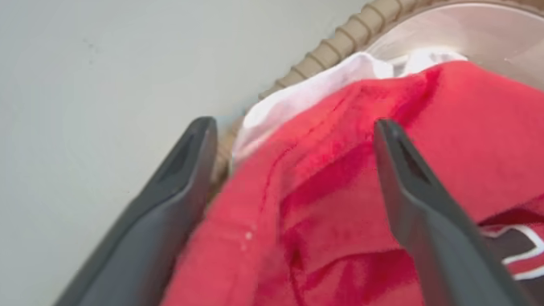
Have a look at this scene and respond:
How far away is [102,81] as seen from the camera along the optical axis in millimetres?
260

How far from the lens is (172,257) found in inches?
2.99

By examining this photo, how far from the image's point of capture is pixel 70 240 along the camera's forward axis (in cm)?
24.7

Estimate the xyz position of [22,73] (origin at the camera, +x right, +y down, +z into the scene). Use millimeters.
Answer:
(-165, -53, 256)

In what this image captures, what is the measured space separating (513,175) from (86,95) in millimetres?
246

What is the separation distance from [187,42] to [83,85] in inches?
2.92

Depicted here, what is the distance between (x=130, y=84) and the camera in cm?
26.2

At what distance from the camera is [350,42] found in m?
0.117

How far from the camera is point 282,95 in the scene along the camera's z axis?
0.106 m

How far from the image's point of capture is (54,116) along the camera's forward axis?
25.5 cm

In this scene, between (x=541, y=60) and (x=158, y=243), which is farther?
(x=541, y=60)

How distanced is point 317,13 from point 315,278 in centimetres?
19.4

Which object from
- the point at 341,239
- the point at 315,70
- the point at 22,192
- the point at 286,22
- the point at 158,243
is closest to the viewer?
the point at 158,243

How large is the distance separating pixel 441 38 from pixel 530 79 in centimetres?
4.6

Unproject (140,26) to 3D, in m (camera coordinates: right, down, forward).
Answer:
(-0.092, -0.088, 0.267)

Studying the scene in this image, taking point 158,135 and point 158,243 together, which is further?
point 158,135

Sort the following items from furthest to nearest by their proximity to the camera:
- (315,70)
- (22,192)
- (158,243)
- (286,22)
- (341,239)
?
1. (286,22)
2. (22,192)
3. (341,239)
4. (315,70)
5. (158,243)

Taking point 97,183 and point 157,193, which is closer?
point 157,193

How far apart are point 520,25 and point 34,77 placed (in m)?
0.277

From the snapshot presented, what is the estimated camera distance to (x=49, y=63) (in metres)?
0.259

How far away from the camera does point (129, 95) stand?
0.261m

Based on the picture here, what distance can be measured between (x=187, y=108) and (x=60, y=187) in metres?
0.092

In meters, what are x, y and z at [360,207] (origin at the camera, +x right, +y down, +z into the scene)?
(0.030, 0.018, 0.133)
